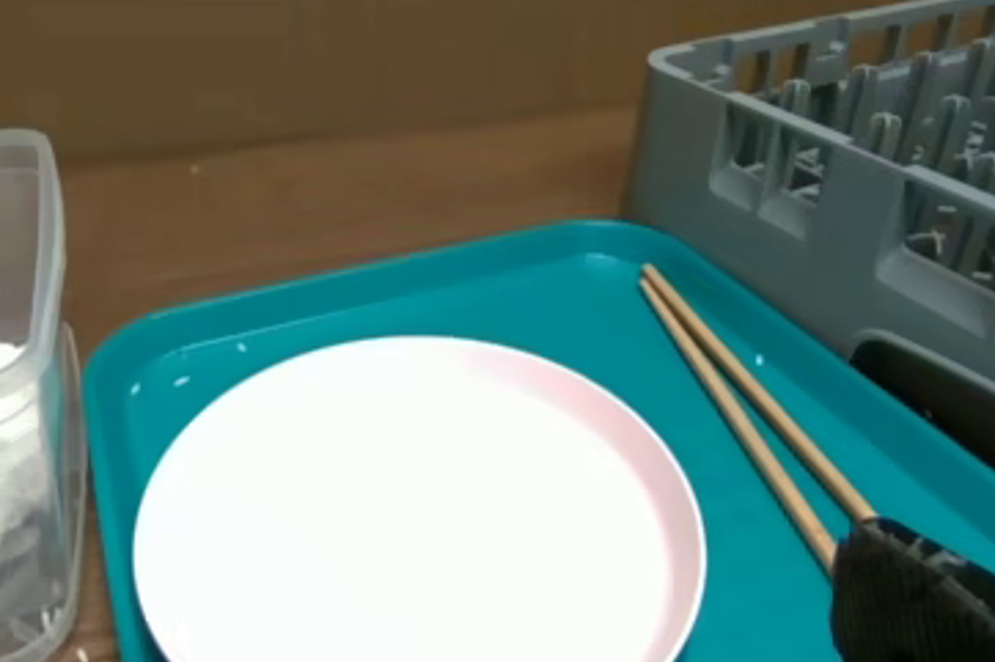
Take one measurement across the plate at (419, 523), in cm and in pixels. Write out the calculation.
Actual size ≈ 18.3 cm
Edge pixels: (136, 534), (702, 534)
Size in pixels = 702 - 136 = 566 px
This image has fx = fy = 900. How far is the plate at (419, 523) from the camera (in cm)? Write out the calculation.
Depth = focal length × actual size / size in pixels = 900 × 18.3 / 566 = 29.1 cm
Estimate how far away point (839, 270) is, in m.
0.386
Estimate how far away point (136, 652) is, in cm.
26.5
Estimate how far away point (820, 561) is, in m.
0.302
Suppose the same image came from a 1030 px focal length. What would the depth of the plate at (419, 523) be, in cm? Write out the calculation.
Depth = focal length × actual size / size in pixels = 1030 × 18.3 / 566 = 33.3 cm
